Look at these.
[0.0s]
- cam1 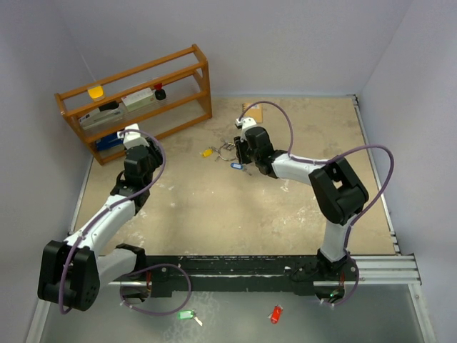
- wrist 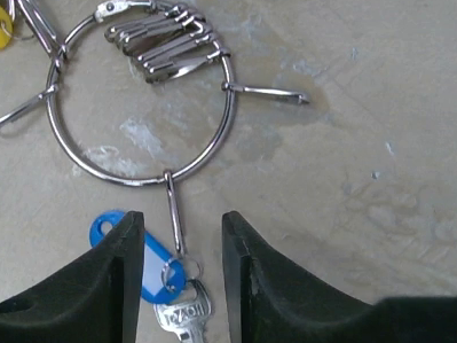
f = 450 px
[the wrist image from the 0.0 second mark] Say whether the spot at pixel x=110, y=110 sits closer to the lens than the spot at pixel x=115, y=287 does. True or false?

false

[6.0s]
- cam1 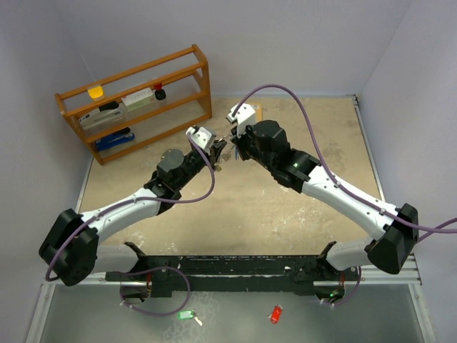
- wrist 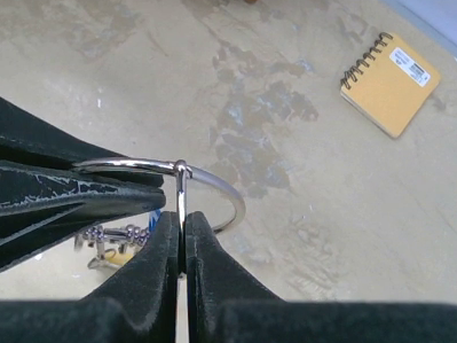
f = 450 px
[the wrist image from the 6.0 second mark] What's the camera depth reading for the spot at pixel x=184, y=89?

0.462 meters

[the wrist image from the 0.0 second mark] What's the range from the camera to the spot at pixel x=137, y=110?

0.199 meters

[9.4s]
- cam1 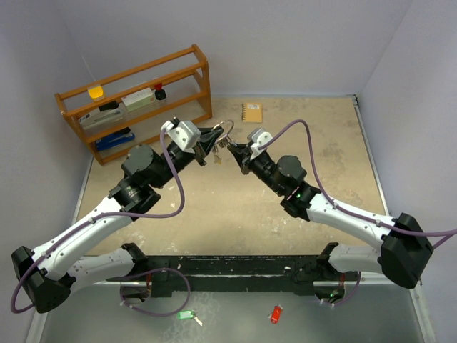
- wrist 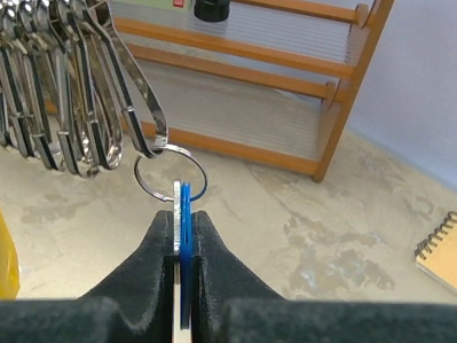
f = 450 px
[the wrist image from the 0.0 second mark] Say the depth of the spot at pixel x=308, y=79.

0.202 meters

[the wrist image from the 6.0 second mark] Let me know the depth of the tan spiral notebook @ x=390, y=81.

0.510 meters

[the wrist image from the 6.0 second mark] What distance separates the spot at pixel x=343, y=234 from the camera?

0.457 meters

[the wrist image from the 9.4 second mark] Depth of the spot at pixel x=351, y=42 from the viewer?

0.498 meters

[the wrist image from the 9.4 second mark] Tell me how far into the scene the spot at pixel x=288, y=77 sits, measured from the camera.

0.675 meters

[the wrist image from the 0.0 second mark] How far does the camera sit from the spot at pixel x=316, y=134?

0.201 meters

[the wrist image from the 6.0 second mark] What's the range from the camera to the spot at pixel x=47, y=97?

0.426 meters

